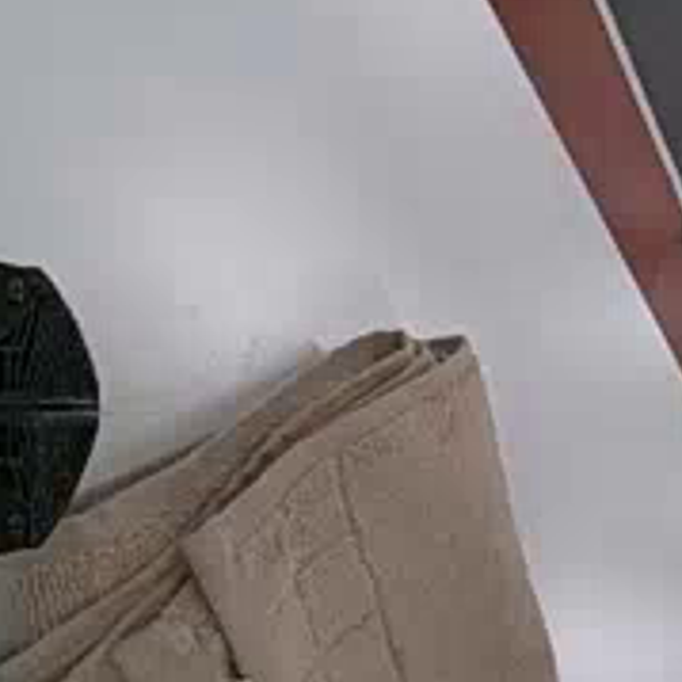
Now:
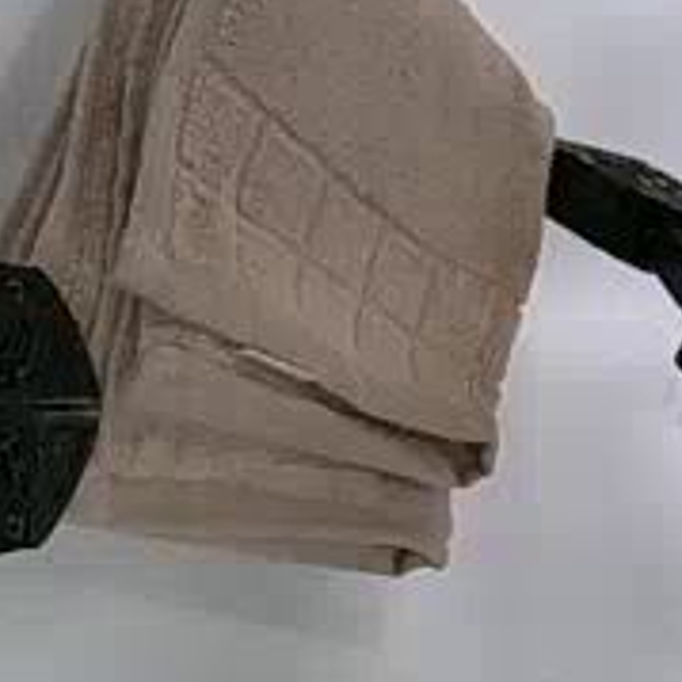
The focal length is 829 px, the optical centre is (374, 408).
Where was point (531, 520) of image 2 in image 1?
out of view
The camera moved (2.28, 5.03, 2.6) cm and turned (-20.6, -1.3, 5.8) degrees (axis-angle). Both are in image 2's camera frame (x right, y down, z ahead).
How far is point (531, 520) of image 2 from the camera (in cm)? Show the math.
Same point in image 1: out of view, so can't triangulate
Depth ≈ 44.6 cm
